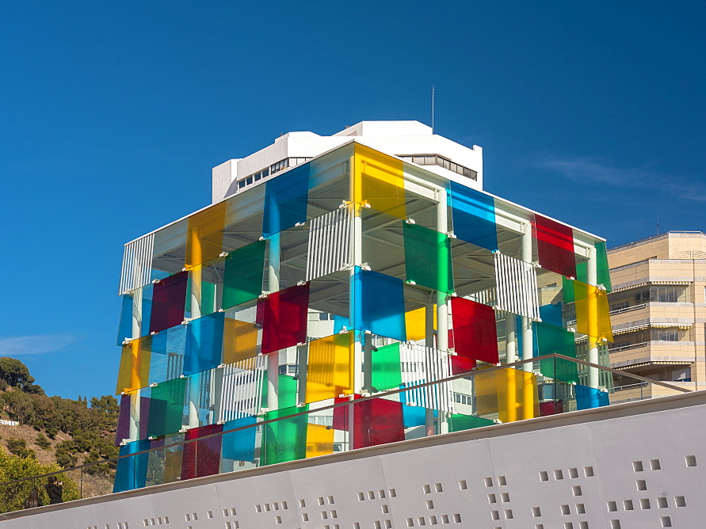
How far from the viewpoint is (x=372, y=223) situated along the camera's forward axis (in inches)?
861

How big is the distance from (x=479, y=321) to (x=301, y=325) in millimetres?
4241

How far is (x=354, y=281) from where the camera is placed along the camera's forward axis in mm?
20422

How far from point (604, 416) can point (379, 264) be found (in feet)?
34.2

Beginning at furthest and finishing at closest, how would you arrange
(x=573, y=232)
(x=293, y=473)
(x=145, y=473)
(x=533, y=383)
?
(x=573, y=232)
(x=145, y=473)
(x=293, y=473)
(x=533, y=383)

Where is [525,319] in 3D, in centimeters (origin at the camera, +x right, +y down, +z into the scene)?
(420, 134, 2411)

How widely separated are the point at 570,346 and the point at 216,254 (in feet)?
30.4

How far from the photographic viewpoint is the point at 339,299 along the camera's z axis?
25.9m

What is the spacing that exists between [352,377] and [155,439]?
22.8 ft

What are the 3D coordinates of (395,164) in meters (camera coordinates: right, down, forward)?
(0.95, -2.23, 22.06)

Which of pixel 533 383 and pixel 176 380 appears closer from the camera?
pixel 533 383

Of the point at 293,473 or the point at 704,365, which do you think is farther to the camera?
the point at 704,365

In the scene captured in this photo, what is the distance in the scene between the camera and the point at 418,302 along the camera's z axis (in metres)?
22.4

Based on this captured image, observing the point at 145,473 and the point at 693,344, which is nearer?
the point at 145,473

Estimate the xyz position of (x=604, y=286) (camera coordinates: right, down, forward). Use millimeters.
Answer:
(6777, 586, 26690)

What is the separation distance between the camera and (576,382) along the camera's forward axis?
14181 millimetres

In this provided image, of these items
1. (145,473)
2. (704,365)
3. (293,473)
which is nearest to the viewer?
(293,473)

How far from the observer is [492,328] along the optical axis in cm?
2310

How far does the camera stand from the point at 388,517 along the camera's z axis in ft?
51.3

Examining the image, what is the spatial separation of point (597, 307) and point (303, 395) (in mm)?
9376

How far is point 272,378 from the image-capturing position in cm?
2183

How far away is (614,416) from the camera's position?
13040mm

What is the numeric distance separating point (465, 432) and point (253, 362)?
28.0 feet
